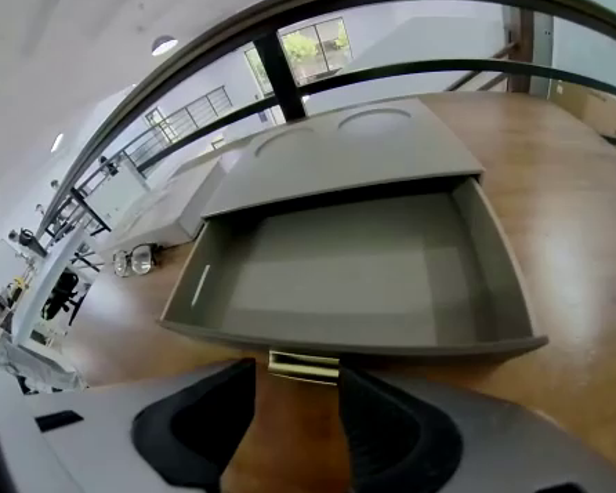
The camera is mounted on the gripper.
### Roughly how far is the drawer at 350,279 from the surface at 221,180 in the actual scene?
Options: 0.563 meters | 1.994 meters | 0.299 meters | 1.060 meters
0.299 meters

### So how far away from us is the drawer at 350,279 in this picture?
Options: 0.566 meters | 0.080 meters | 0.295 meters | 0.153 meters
0.153 meters

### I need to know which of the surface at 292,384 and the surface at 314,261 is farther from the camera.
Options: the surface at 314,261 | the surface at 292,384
the surface at 314,261

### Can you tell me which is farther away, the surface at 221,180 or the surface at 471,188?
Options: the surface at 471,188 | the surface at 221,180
the surface at 221,180

